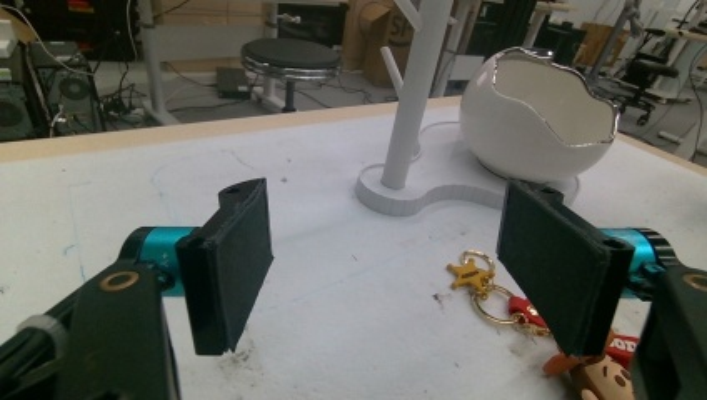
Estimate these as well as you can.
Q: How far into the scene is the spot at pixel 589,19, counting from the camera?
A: about 348.0 centimetres
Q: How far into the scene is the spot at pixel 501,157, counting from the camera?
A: about 31.8 centimetres
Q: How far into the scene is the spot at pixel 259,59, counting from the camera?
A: about 103.8 centimetres
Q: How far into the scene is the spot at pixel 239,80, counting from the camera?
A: about 214.9 centimetres
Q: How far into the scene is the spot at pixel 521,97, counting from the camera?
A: about 37.0 centimetres
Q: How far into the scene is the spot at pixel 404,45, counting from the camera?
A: about 255.5 centimetres
